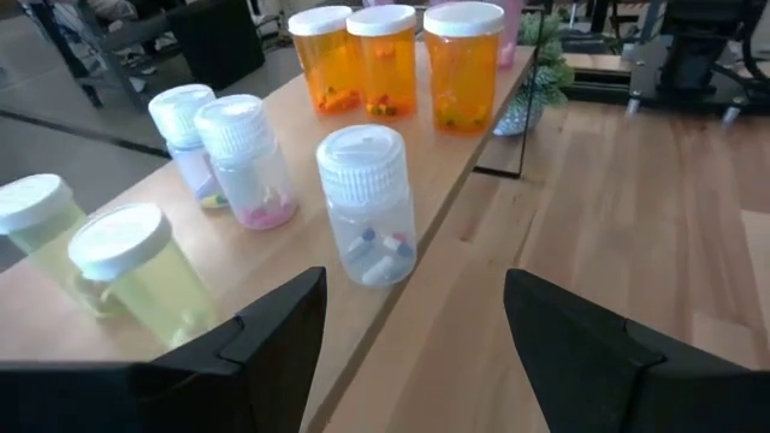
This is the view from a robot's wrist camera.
Compute the lateral displacement of the yellow-green medicine bottle at <126, 256> from the center of the fingertips. (in mm) Number only. Count left as positive.
Answer: 85
please estimate depth for the yellow-green medicine bottle at <126, 256>
(in mm) Number only.
Answer: 111
